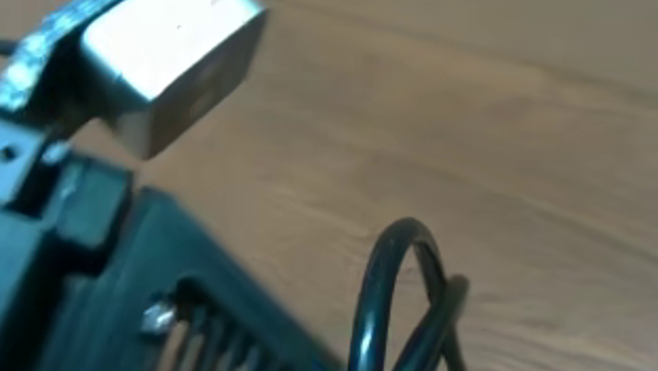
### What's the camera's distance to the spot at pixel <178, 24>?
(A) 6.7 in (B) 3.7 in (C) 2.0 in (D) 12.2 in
A

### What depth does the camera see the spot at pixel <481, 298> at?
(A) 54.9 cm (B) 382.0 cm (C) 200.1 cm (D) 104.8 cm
A

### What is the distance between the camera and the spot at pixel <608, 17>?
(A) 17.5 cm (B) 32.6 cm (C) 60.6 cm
C

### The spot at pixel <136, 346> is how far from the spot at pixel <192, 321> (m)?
0.016 m

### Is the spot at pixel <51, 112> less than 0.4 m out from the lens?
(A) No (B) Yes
B

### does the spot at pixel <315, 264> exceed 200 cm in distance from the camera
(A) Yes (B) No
B

